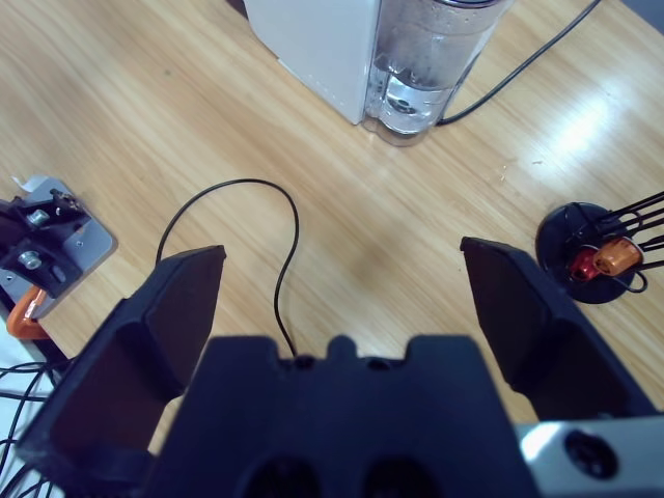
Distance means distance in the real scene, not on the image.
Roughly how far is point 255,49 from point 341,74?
0.145 metres

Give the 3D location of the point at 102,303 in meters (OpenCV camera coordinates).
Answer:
(-0.237, 0.040, 0.305)

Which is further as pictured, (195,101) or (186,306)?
(195,101)

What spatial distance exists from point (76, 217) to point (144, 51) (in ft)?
0.716

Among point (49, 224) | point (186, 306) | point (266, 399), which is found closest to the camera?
point (266, 399)

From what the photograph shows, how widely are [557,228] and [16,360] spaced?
0.571 m

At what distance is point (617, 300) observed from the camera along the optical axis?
1.068ft

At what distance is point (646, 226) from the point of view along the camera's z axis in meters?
0.304

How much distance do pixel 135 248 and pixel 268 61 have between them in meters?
0.262

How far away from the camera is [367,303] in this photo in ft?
1.035

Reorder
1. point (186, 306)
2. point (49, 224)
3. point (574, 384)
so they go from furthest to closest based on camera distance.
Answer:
point (49, 224) > point (186, 306) > point (574, 384)

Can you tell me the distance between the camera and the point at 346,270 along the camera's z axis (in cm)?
32.1

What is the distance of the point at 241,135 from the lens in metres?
0.346

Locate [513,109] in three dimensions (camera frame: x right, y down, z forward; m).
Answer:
(0.205, -0.183, 0.365)

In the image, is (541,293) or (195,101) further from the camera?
(195,101)

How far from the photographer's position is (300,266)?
1.050 ft

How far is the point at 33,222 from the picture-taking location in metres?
0.276

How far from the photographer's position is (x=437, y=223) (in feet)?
1.099

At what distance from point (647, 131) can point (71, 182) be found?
676mm

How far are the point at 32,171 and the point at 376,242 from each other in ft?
1.260

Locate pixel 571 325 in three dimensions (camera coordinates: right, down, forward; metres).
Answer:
(0.054, 0.015, 0.072)

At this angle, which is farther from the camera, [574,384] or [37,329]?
[37,329]

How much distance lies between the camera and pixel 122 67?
0.356m
